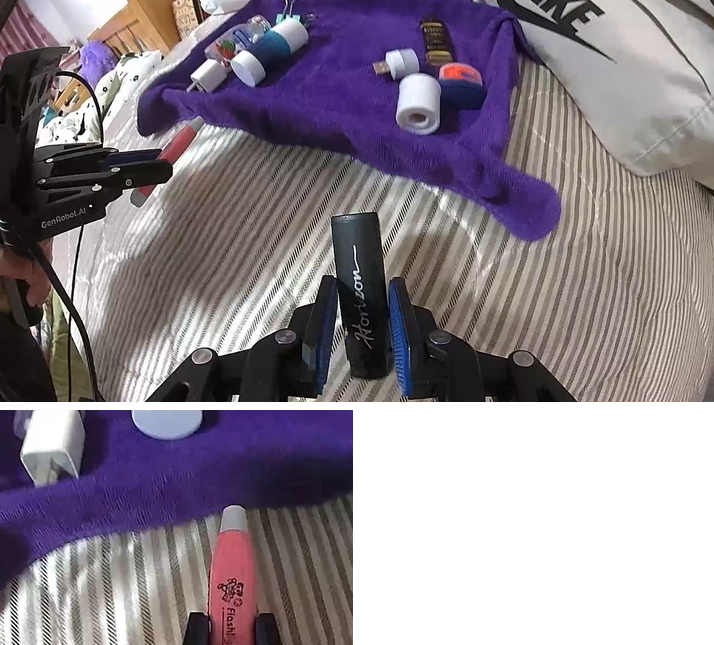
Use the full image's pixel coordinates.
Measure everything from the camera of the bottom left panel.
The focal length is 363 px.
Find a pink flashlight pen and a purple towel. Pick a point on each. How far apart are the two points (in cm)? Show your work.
Pink flashlight pen: pixel (232, 593), depth ~ 12.1 cm
Purple towel: pixel (265, 452), depth ~ 15.2 cm
Offset in the image plane ~ 5.6 cm
Depth offset = 15.2 - 12.1 = 3.1 cm
Distance = sqrt(offset in the image plane**2 + depth offset**2) = sqrt(5.6**2 + 3.1**2) = 6.4 cm
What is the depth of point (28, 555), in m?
0.152
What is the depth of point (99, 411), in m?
0.193
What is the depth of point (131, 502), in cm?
14.5
